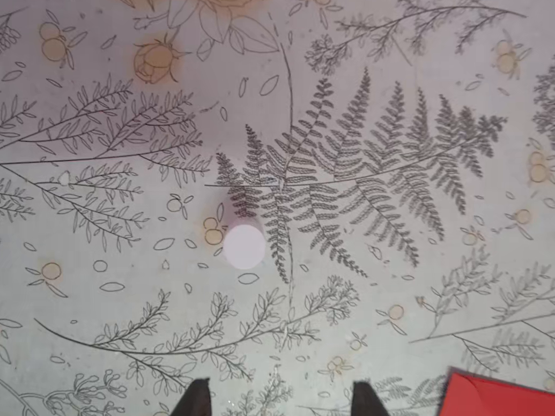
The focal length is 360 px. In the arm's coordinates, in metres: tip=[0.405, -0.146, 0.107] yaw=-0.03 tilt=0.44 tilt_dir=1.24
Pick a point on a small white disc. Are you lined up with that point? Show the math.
Small white disc: pixel (245, 246)
Going straight down, the gripper lands at: (266, 286)
Offset right in the picture ≈ -0.011 m
Offset up in the picture ≈ 0.023 m
Picture right, in the arm's axes = (cos(yaw), sin(yaw)) = (cos(-0.03), sin(-0.03)) = (1.000, -0.030)
Picture up, in the arm's axes = (-sin(yaw), cos(yaw)) = (0.030, 1.000)
Move = offset right · picture right + offset up · picture up = -0.011 · (1.000, -0.030) + 0.023 · (0.030, 1.000) = (-0.010, 0.023) m
Goal = tip + move = (0.405, -0.146) + (-0.010, 0.023) = (0.395, -0.123) m
Distance to move = √((-0.010)² + 0.023²) = 0.025 m
Lined up (within 0.02 m)? 0.025 ≥ 0.02, so no
